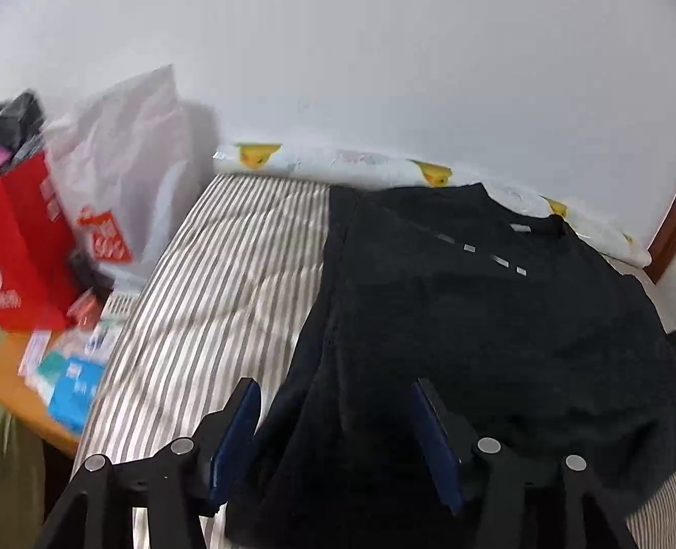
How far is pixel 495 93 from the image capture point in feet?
1.249

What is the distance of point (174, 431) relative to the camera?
168mm

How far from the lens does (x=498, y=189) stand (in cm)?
46.1

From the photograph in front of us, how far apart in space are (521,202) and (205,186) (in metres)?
0.511

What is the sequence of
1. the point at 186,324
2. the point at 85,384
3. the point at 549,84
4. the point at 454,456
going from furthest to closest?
the point at 549,84, the point at 85,384, the point at 186,324, the point at 454,456

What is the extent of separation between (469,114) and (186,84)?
0.433m

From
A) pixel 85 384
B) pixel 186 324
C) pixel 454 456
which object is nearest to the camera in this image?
pixel 454 456

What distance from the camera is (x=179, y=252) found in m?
0.296

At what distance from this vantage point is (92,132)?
0.899 feet

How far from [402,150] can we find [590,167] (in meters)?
0.370

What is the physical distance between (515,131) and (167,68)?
52.1cm

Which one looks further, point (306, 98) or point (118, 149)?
point (306, 98)

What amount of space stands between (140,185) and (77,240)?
169 mm

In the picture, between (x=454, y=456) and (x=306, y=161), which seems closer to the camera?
(x=454, y=456)

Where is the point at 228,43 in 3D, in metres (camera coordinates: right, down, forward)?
(-0.155, -0.339, 0.346)

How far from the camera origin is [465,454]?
0.068 m

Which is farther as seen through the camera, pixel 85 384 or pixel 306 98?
pixel 306 98

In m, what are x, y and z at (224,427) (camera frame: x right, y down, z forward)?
(-0.032, 0.043, 0.078)

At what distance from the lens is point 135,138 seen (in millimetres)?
323

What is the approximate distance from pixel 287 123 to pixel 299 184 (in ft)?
0.337

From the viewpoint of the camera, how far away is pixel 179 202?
0.413m

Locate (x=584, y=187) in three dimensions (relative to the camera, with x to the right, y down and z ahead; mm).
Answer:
(474, -180, 455)

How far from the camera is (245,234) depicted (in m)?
0.329
